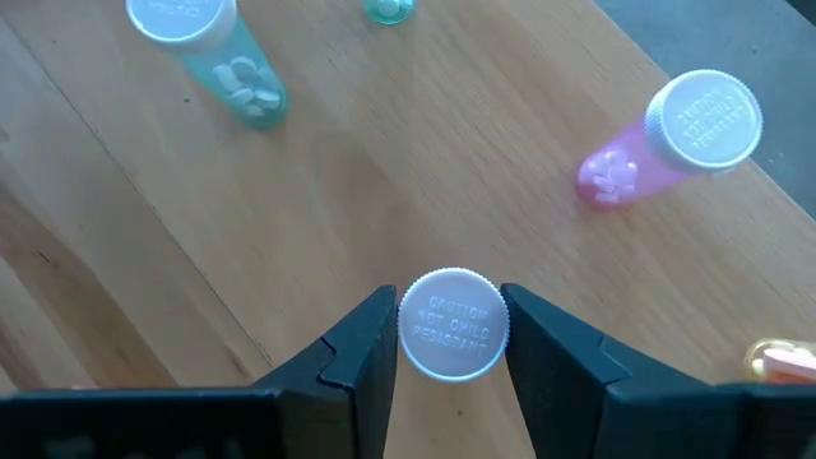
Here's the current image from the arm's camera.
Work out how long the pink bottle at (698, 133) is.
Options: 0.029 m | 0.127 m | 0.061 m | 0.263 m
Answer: 0.061 m
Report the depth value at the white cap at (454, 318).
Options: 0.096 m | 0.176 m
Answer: 0.096 m
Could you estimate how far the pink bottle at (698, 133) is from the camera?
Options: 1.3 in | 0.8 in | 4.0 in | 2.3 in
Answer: 4.0 in
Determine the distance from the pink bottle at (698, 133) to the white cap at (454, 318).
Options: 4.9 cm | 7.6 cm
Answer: 7.6 cm
